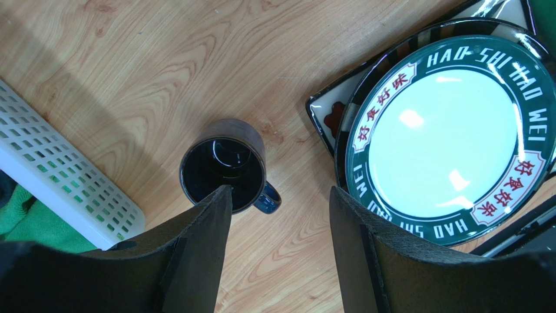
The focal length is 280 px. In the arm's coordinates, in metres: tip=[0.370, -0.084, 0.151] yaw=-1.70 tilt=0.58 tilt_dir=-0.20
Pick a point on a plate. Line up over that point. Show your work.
Plate: at (452, 134)
Spot straight below the gripper: (274, 136)
Error right in the picture ~ 0.170 m
Error up in the picture ~ 0.008 m
Picture right, in the arm's axes = (cos(yaw), sin(yaw)) = (cos(-1.70), sin(-1.70)) = (-0.129, -0.992)
Picture up, in the arm's axes = (-sin(yaw), cos(yaw)) = (0.992, -0.129)
Move = error right * picture right + error up * picture up = 0.170 * (-0.129, -0.992) + 0.008 * (0.992, -0.129) = (-0.014, -0.170) m
Target = tip + move = (0.370, -0.084) + (-0.014, -0.170) = (0.356, -0.254) m
Distance to move = sqrt((-0.014)**2 + (-0.170)**2) = 0.171 m
Lined up before moving (within 0.02 m)? 0.171 >= 0.02, so no
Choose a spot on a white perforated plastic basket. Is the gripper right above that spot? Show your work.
White perforated plastic basket: at (45, 164)
Spot straight below the gripper: (274, 136)
Error right in the picture ~ -0.170 m
Error up in the picture ~ -0.004 m
Picture right, in the arm's axes = (cos(yaw), sin(yaw)) = (cos(-1.70), sin(-1.70)) = (-0.129, -0.992)
Picture up, in the arm's axes = (-sin(yaw), cos(yaw)) = (0.992, -0.129)
Move = error right * picture right + error up * picture up = -0.170 * (-0.129, -0.992) + (-0.004) * (0.992, -0.129) = (0.018, 0.169) m
Target = tip + move = (0.370, -0.084) + (0.018, 0.169) = (0.388, 0.085) m
Distance to move = sqrt(0.018**2 + 0.169**2) = 0.170 m
Lined up (within 0.02 m)? 0.170 >= 0.02, so no
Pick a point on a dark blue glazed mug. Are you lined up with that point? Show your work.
Dark blue glazed mug: at (223, 161)
Spot straight below the gripper: (274, 136)
Error right in the picture ~ -0.050 m
Error up in the picture ~ -0.020 m
Picture right, in the arm's axes = (cos(yaw), sin(yaw)) = (cos(-1.70), sin(-1.70)) = (-0.129, -0.992)
Picture up, in the arm's axes = (-sin(yaw), cos(yaw)) = (0.992, -0.129)
Move = error right * picture right + error up * picture up = -0.050 * (-0.129, -0.992) + (-0.020) * (0.992, -0.129) = (-0.013, 0.052) m
Target = tip + move = (0.370, -0.084) + (-0.013, 0.052) = (0.357, -0.032) m
Distance to move = sqrt((-0.013)**2 + 0.052**2) = 0.054 m
Lined up (within 0.02 m)? 0.054 >= 0.02, so no
